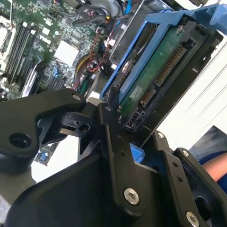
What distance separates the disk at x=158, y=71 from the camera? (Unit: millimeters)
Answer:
114 millimetres
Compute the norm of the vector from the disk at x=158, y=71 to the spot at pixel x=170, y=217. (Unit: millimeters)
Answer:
79 millimetres
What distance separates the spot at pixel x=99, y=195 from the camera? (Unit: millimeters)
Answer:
70 millimetres
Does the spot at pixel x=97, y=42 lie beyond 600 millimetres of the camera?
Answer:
no
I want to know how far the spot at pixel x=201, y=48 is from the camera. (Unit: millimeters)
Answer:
100 millimetres
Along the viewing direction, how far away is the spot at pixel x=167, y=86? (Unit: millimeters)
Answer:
112 millimetres
